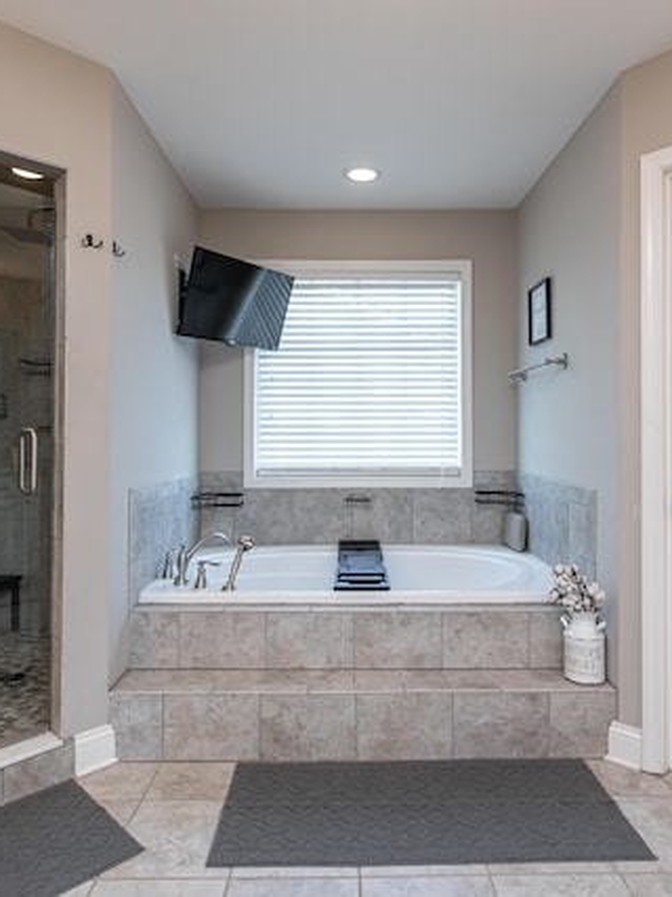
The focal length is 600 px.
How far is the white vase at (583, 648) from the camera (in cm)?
218.0
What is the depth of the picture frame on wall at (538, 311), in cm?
294.5
